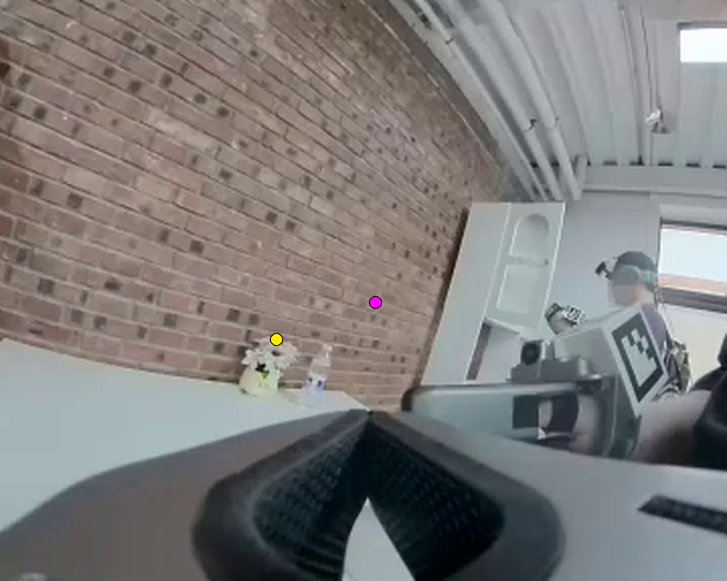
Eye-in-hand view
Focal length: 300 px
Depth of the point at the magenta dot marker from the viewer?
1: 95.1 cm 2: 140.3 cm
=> 2
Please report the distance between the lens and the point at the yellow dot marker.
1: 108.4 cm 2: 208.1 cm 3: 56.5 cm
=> 1
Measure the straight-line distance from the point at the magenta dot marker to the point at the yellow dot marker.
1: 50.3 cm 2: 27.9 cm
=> 1
